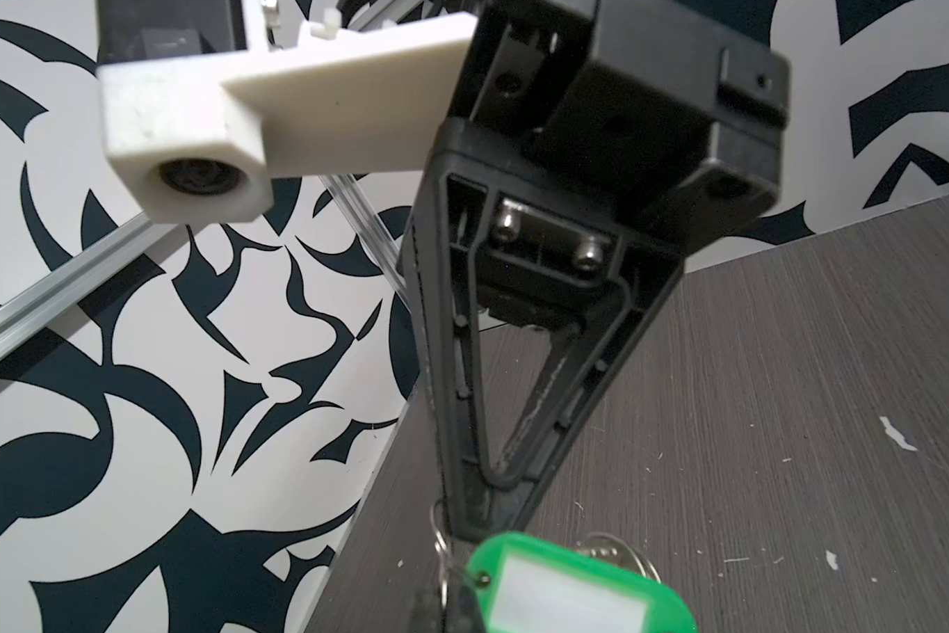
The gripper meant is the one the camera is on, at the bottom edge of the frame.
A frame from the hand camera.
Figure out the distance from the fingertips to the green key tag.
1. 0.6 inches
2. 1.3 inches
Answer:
2
